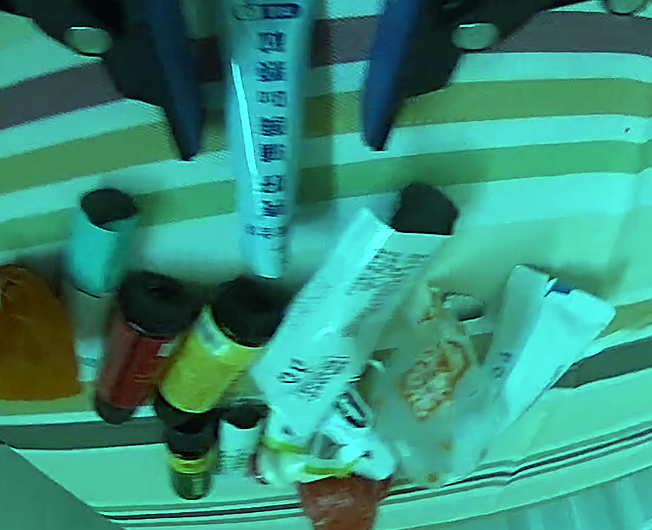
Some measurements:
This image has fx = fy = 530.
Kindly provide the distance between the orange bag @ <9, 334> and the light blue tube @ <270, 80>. 9.9 centimeters
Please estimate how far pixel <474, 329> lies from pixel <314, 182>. 9.7 centimeters
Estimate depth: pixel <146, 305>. 14.9 centimeters
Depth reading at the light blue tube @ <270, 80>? 10.8 centimeters
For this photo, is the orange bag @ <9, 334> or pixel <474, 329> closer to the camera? The orange bag @ <9, 334>
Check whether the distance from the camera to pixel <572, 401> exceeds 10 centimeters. Yep
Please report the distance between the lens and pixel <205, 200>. 14.1 centimeters
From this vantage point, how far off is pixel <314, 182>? 14.1 centimeters
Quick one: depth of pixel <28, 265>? 14.8 centimeters
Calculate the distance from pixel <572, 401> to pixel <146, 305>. 23.0 centimeters
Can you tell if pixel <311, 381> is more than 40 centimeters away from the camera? Nope
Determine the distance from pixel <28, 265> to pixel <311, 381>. 9.8 centimeters
